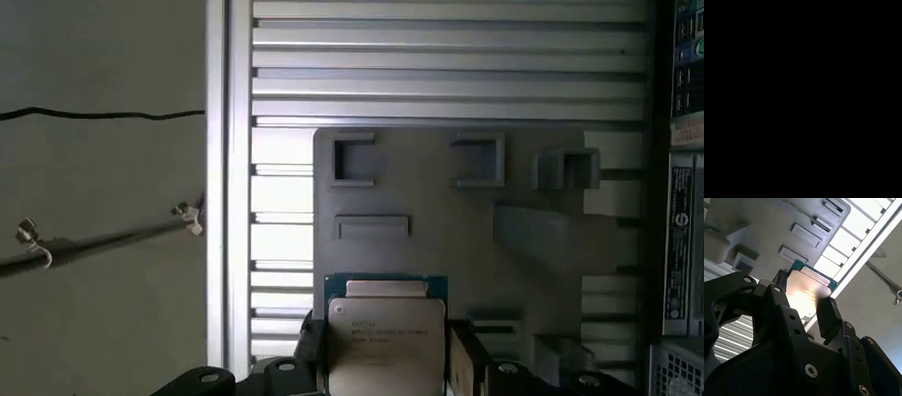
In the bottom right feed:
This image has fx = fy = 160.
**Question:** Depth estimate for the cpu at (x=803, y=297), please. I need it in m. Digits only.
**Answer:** 0.144

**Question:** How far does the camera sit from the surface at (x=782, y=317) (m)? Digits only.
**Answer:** 0.082

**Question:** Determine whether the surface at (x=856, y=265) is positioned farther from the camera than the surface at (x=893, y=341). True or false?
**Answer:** false

